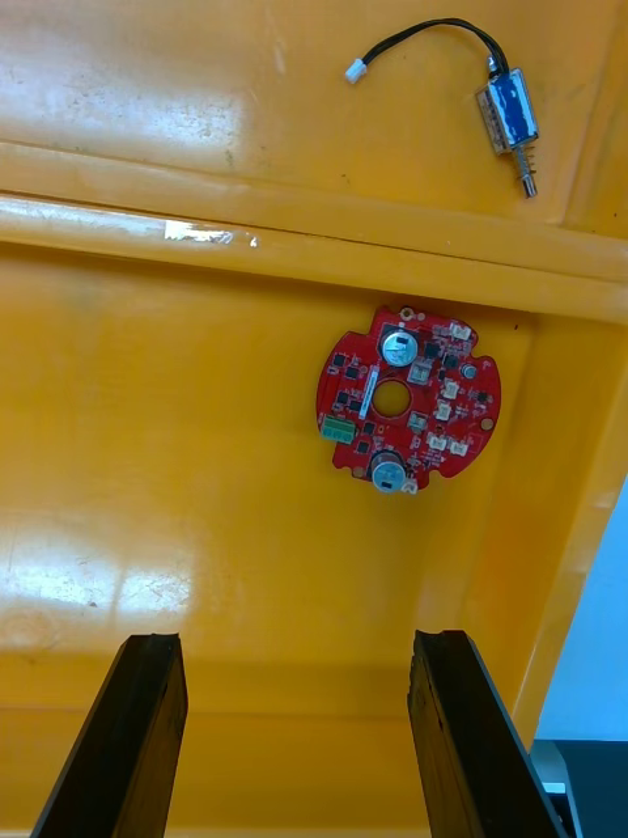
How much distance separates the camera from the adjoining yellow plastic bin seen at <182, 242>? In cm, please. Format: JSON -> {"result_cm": 17.6}
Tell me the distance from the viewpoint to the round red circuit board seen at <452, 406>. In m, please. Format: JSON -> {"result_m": 0.259}
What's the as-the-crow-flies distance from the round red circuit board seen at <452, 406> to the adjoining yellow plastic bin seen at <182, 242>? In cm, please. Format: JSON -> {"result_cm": 15.4}
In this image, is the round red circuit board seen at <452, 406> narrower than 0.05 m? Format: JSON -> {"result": false}
